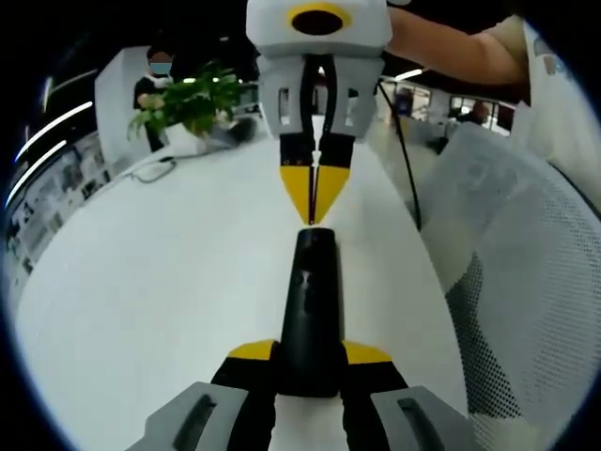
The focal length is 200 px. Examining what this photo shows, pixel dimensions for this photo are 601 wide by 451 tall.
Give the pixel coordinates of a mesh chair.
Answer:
(526, 282)

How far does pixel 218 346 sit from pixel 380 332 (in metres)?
0.12

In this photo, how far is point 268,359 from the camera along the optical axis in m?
0.08

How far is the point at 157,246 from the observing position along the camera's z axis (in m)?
0.20

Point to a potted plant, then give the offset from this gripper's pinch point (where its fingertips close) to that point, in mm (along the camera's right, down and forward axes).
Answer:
(192, 103), offset (-334, -451, 266)

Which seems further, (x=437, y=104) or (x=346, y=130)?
(x=437, y=104)

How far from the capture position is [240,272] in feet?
0.57

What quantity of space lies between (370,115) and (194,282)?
201 millimetres

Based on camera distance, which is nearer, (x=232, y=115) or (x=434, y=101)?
(x=232, y=115)

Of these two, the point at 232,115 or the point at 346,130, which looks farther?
the point at 232,115

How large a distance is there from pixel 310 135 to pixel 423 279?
0.513 feet

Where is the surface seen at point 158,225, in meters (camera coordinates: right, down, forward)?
(-0.232, -0.027, 0.238)

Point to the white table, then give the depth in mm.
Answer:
[169,282], 162 mm

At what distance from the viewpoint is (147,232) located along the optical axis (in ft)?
0.74

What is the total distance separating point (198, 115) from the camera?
0.43 meters

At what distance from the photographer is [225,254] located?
193mm

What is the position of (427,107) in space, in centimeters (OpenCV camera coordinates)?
(259.9, -300.1, 304.4)

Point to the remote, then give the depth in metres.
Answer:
[310, 310], 0.130 metres

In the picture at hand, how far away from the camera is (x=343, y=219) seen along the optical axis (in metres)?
0.23

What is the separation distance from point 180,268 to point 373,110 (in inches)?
8.81

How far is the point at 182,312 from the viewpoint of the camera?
0.14m
